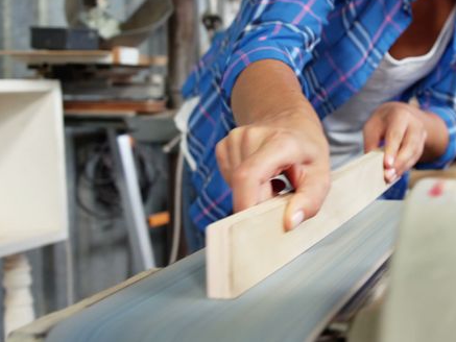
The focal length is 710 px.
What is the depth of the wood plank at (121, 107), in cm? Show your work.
Edge pixels: (63, 107), (166, 107)
Real size ~ 24.3 cm
Size in pixels = 166 - 63 = 103 px
Depth = focal length * real size / size in pixels = 710 * 24.3 / 103 = 167.5 cm
